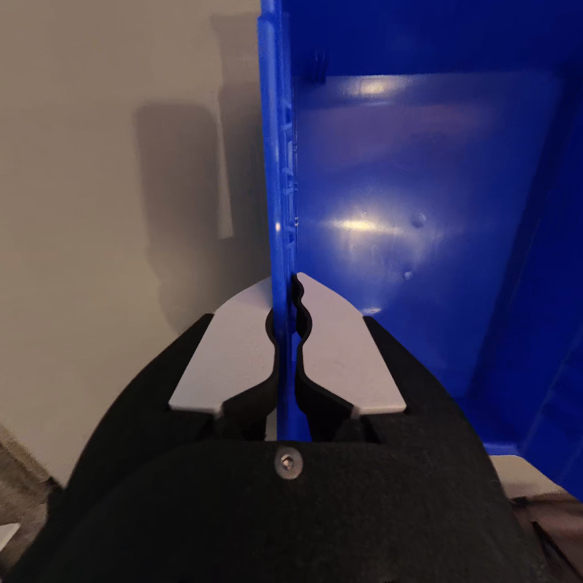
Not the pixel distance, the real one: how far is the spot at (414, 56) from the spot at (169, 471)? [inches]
The distance is about 8.2 in.
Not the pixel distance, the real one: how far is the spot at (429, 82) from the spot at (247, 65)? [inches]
The distance is about 4.4 in.
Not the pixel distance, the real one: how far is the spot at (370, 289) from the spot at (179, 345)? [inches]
The distance is about 6.3 in.
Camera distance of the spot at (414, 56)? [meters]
Depth: 0.134 m.
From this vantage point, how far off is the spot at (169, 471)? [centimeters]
I'd estimate 4.7 cm.
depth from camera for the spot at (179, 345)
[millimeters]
Close to 81 mm.
